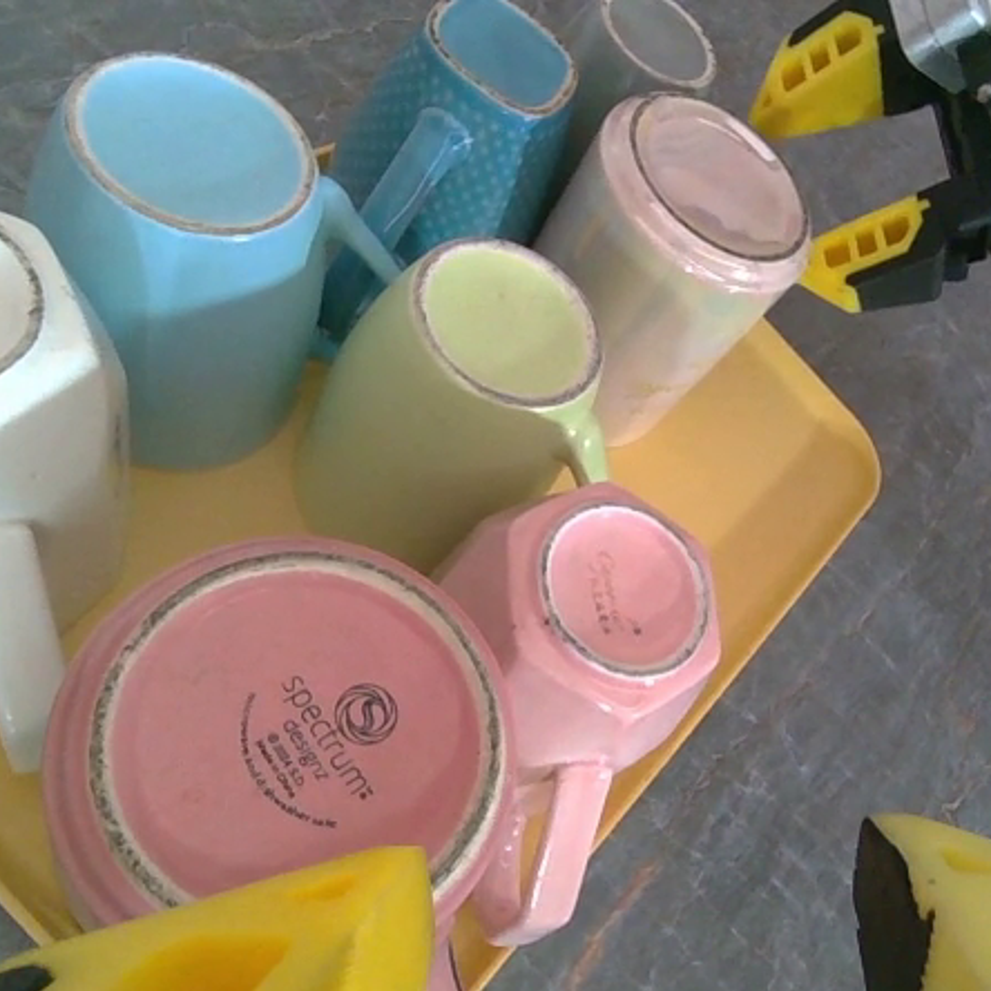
**Question:** Turning the picture a quarter turn clockwise, is the pink mug at (280, 708) then below or above the green mug at (449, 422)?
**Answer:** Above.

**Question:** Of the light blue mug at (454, 135) and the pink mug at (280, 708), is the light blue mug at (454, 135) the one that isn't nearer the camera?
**Answer:** Yes.

**Question:** Right or left: which direction should I push the pink mug at (280, 708) to widen its gap from the photo's centre line?
**Answer:** Left.

**Question:** In OpenGL-style texture coordinates with v = 0 at the bottom of the image, which has the greater v, the light blue mug at (454, 135) or the pink mug at (280, 708)?
**Answer:** The light blue mug.

